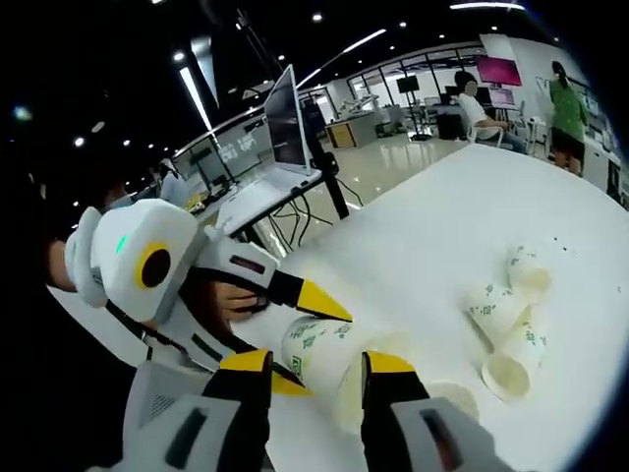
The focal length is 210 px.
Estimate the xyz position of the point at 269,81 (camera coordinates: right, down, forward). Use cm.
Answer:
(-105.7, -396.0, 346.3)

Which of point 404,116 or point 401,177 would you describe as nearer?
point 401,177

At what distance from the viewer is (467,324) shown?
0.212 metres

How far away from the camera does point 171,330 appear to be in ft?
0.388

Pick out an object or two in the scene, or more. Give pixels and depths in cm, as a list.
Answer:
- stand (337, 200): 59.7 cm
- held cup (316, 346): 11.7 cm

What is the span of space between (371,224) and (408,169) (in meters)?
2.266

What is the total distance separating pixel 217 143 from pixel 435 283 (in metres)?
5.826

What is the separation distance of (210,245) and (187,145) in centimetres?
605.2

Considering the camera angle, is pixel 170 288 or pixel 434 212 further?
pixel 434 212

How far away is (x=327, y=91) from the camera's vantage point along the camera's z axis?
15.049ft

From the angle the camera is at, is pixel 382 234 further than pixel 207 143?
No

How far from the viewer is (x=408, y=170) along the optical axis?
2.217 meters

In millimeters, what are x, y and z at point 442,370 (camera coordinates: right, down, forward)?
(154, 143, 186)

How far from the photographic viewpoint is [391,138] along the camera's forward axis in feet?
12.659

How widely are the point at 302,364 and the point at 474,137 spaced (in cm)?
228.9

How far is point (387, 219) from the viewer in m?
0.469

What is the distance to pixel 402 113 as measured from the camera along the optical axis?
144.05 inches

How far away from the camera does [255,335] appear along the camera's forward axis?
34.7 cm
